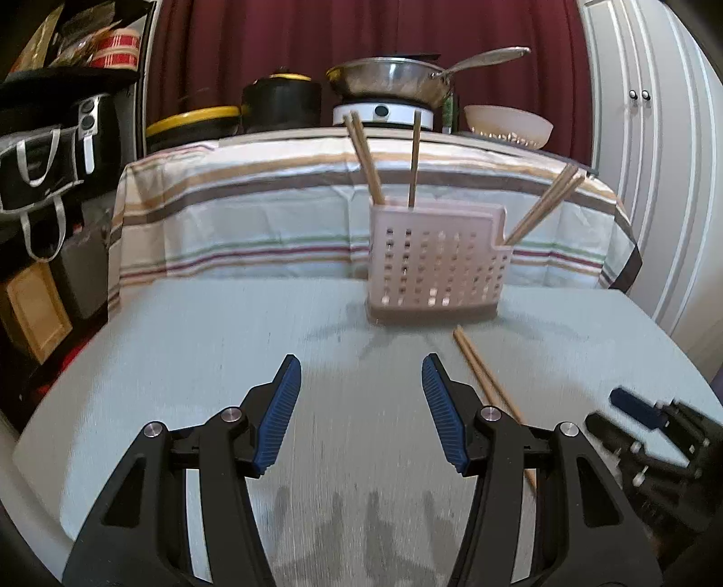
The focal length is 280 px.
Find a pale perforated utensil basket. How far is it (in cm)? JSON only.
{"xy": [438, 259], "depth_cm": 31.3}
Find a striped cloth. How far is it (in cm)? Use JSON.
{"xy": [224, 208], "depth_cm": 49.5}
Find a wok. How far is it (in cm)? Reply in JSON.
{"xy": [400, 78], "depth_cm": 46.2}
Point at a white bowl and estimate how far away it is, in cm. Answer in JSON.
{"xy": [513, 125], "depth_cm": 46.5}
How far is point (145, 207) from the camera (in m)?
0.519
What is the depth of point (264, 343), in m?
0.308
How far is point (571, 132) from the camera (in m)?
0.668
